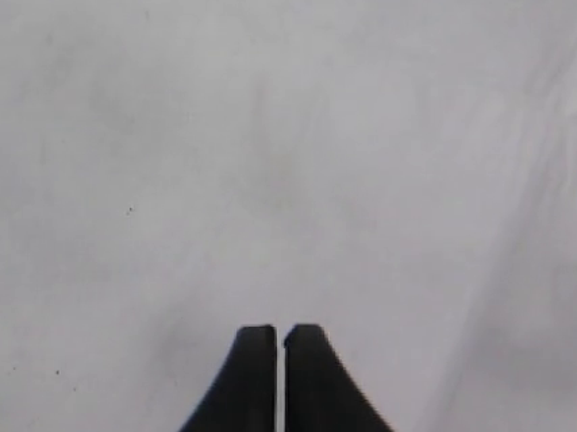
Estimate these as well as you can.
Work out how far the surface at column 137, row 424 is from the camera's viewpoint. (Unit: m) 0.368m
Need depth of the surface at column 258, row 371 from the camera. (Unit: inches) 3.9in
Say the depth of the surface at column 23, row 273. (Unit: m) 0.390m
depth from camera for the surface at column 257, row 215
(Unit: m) 0.390m
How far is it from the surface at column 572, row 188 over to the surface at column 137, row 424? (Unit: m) 0.275m
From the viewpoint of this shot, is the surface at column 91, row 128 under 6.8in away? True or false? False
